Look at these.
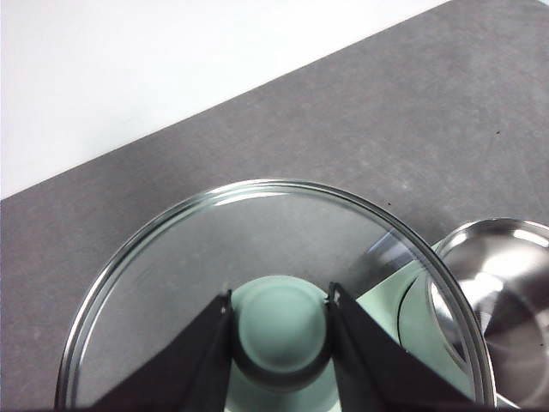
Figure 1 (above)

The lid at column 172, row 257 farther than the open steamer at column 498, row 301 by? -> Approximately 7.8 cm.
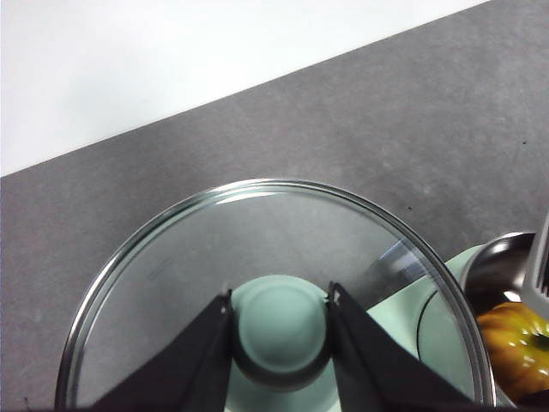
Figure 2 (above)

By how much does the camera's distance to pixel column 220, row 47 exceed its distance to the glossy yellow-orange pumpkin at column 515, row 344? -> Approximately 21.6 cm.
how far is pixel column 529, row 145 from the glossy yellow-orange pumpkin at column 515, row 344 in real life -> Approximately 37.7 cm.
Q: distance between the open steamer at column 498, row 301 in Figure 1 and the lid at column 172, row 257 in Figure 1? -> Approximately 35.6 cm.
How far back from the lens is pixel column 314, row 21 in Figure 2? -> Approximately 57.0 cm.
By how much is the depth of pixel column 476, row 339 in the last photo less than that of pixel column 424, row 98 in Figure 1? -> 47.8 cm.
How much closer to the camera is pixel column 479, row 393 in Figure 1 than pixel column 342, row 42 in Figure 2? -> 49.8 cm.
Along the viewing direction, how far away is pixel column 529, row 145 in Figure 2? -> Approximately 56.6 cm.
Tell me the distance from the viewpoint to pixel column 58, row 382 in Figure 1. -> Approximately 13.8 cm.
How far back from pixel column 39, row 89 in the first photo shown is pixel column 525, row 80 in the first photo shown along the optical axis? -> Approximately 21.6 cm.
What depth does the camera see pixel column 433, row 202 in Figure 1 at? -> Approximately 51.7 cm.
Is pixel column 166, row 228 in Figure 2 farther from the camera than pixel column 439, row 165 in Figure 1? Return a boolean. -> False
